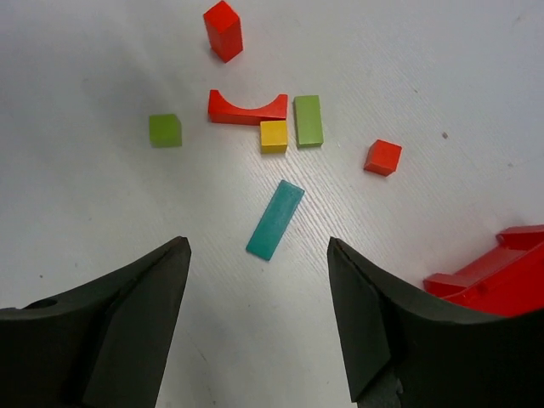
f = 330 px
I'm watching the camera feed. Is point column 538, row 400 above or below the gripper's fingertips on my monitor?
below
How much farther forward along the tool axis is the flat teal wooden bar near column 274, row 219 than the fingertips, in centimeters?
roughly 11.2 centimeters
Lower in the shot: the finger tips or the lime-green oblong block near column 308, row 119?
the finger tips
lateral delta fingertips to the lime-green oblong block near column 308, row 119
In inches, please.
right 1.6 inches
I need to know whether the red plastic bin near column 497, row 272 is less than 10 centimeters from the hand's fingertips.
no
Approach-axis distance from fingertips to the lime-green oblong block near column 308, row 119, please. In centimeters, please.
roughly 19.5 centimeters
